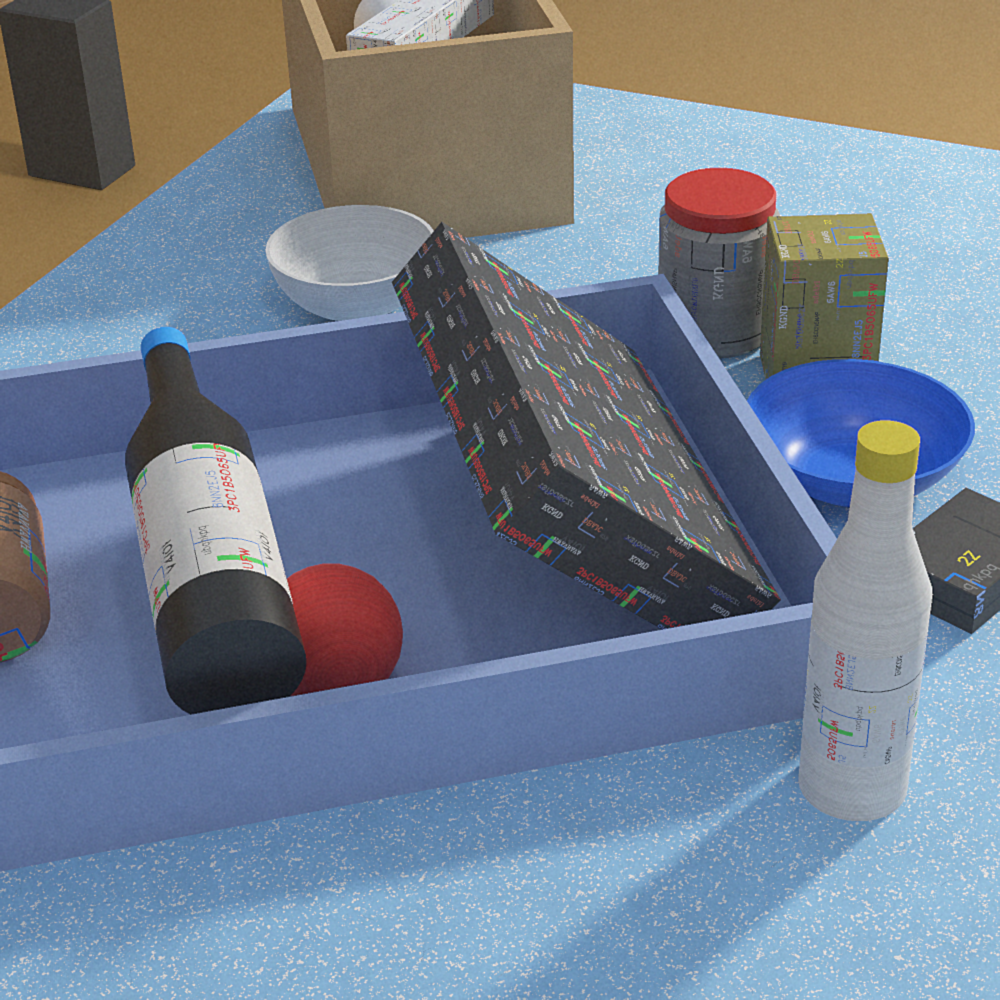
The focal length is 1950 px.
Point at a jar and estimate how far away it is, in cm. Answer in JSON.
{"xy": [718, 252], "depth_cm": 139.8}
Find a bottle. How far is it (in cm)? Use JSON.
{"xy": [208, 545], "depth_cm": 105.8}
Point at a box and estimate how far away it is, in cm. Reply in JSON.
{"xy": [574, 442], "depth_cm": 110.8}
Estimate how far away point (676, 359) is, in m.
1.370
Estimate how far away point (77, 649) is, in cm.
119.4
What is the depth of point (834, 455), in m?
1.340
